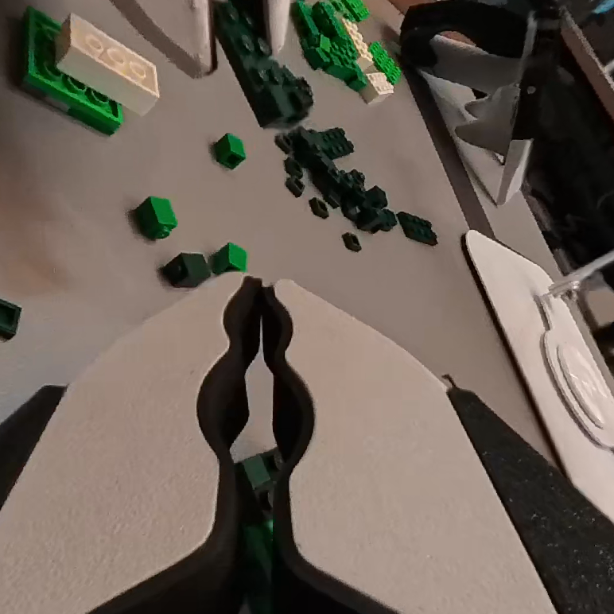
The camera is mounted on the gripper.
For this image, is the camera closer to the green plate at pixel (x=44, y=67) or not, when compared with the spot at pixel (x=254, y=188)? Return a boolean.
True

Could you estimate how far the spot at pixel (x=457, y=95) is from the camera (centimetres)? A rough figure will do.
64 centimetres.

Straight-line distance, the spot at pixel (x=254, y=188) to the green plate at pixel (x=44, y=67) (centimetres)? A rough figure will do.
10 centimetres.

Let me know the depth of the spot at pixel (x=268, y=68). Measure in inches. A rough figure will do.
6 inches.

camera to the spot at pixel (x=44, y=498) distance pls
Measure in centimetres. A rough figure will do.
7 centimetres.

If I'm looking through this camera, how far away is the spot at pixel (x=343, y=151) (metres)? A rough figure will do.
0.34 metres.

